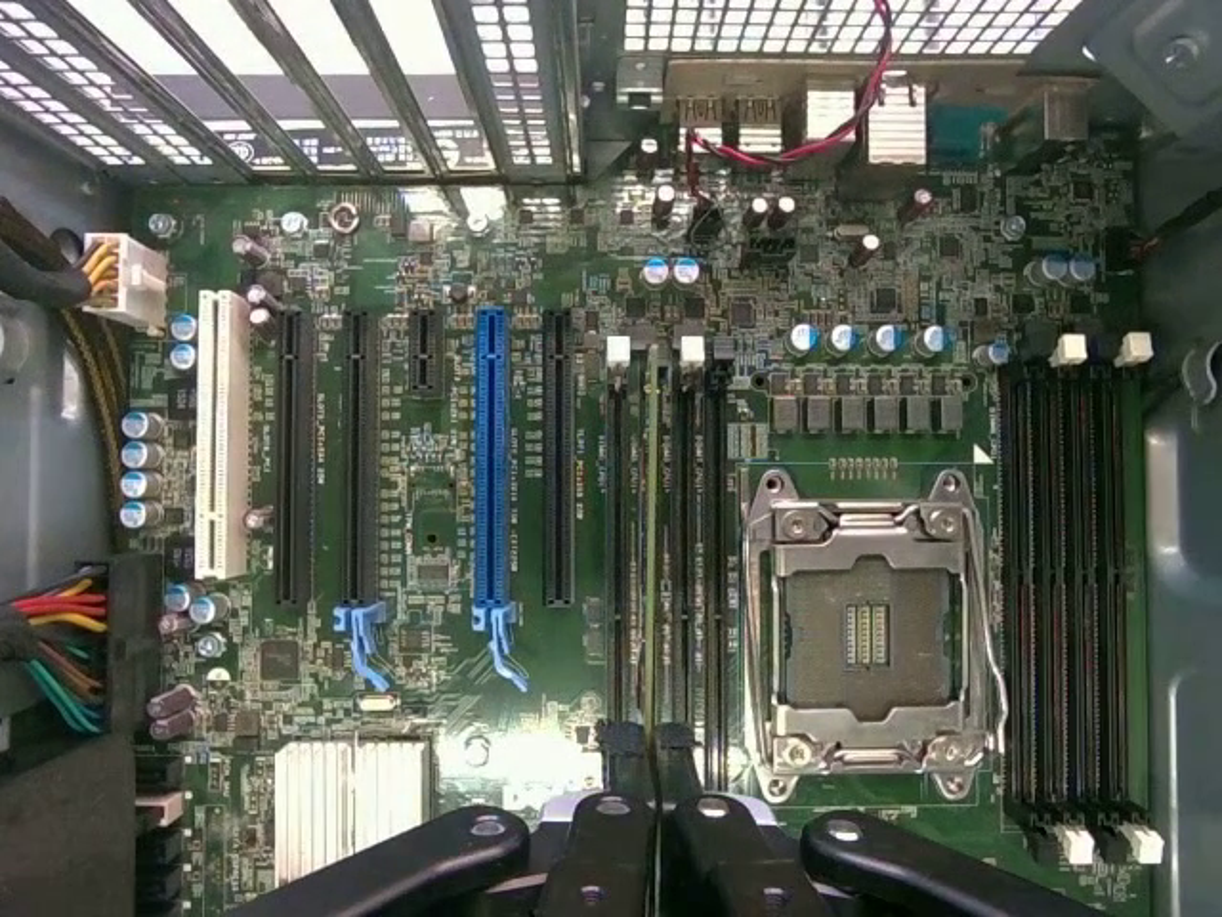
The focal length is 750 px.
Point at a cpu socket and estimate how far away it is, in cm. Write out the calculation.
Pixel: (871, 669)
Edge pixels: (871, 501), (876, 772)
Size in pixels = √((876 − 871)² + (772 − 501)²) = 271 px
Physical size ≈ 8.3 cm
Distance = focal length × physical size ÷ size in pixels = 750 × 8.3 ÷ 271 = 23.0 cm
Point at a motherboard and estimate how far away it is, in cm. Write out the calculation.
Pixel: (757, 459)
Edge pixels: (130, 537), (1140, 526)
Size in pixels = √((1140 − 130)² + (537 − 526)²) = 1010 px
Physical size ≈ 31.9 cm
Distance = focal length × physical size ÷ size in pixels = 750 × 31.9 ÷ 1010 = 23.7 cm
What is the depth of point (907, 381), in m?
0.238
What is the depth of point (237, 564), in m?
0.226
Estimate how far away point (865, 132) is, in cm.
21.2
